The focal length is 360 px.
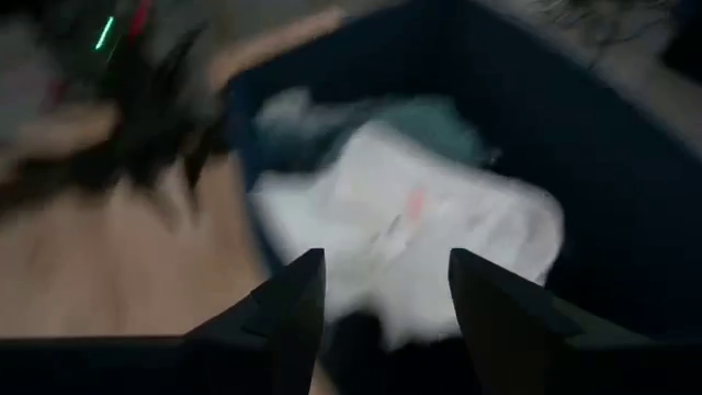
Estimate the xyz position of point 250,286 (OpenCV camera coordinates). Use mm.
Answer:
(-144, 123, 502)

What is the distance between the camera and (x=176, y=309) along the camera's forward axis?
49.6cm

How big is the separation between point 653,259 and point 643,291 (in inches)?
1.37

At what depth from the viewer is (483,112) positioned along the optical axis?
400 millimetres

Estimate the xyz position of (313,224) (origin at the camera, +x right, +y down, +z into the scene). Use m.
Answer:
(-0.032, 0.020, 0.290)

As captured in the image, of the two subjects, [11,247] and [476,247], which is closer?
[476,247]

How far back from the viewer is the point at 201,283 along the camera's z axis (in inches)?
20.14

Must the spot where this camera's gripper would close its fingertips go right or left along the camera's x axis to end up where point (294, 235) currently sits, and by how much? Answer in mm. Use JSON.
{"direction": "left", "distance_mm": 56}

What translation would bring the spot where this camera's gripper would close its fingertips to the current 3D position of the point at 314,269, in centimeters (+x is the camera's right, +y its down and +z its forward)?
(-2.0, -0.2, -2.3)

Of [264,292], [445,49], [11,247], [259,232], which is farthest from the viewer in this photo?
[11,247]

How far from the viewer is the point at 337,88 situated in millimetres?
389

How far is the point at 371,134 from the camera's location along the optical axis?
33.7 centimetres

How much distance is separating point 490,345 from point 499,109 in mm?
349

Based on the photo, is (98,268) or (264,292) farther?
(98,268)

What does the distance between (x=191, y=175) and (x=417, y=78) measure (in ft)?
1.02

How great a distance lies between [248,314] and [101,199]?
67.9 cm

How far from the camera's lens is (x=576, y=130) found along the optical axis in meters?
0.31

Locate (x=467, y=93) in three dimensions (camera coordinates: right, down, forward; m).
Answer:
(0.133, -0.122, 0.410)

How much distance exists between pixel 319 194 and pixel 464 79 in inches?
9.00

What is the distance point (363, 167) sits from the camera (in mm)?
318

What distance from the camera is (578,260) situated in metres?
0.36

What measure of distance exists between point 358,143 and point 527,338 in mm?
273

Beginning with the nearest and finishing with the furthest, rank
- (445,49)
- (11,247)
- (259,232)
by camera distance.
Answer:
(259,232) < (445,49) < (11,247)

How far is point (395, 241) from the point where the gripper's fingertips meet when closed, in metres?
0.19

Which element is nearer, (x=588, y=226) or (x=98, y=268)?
(x=588, y=226)

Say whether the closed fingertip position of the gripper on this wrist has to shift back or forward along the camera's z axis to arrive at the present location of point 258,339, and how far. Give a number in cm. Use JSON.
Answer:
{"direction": "back", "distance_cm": 5.4}

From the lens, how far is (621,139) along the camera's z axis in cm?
28.0
